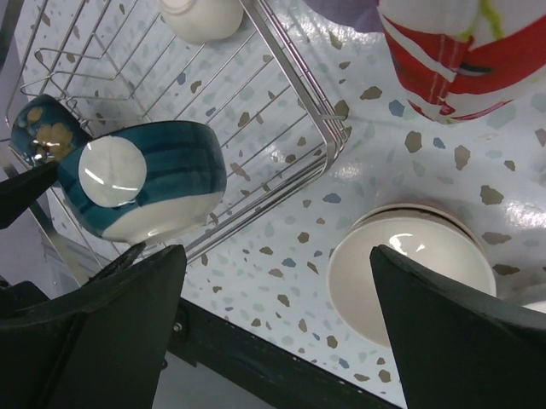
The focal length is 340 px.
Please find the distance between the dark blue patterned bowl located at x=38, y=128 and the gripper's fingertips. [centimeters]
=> 35.9
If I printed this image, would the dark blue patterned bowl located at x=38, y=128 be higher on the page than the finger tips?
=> yes
